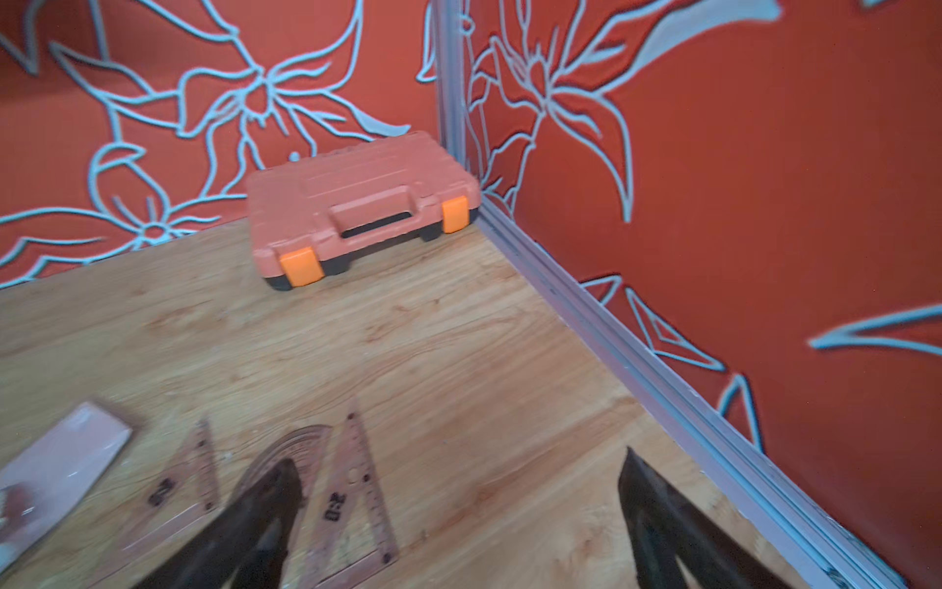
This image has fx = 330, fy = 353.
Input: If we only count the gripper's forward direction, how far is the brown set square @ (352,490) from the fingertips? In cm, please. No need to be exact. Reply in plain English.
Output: Projected onto the approach axis, the distance from the fingertips to the brown set square @ (352,490) comes to 9 centimetres.
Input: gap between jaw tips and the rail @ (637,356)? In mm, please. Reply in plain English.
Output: Measured at the fingertips, my distance to the rail @ (637,356) is 329 millimetres.
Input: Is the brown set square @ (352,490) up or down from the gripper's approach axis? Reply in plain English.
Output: For pointing at the brown set square @ (352,490), the required vertical shift in the gripper's own frame is down.
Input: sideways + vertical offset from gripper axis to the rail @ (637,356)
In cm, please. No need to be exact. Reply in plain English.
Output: The sideways and vertical offset from the gripper's axis to the rail @ (637,356) is 19 centimetres to the right and 14 centimetres down.
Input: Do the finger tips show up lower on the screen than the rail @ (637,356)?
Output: Yes.
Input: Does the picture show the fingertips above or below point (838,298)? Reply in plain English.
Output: The fingertips appear below point (838,298) in the picture.
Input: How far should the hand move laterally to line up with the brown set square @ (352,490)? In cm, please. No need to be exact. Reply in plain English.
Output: The off-center distance of the brown set square @ (352,490) from the gripper centerline is 8 centimetres to the left.
